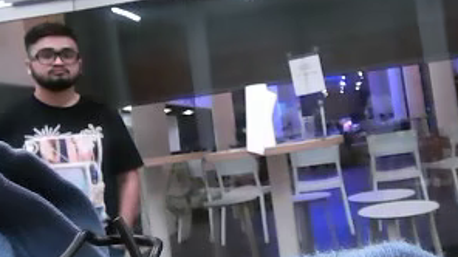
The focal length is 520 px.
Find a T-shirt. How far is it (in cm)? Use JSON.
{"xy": [84, 140], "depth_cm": 161.2}
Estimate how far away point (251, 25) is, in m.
3.187
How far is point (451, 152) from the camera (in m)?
3.177
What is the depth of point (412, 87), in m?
3.174
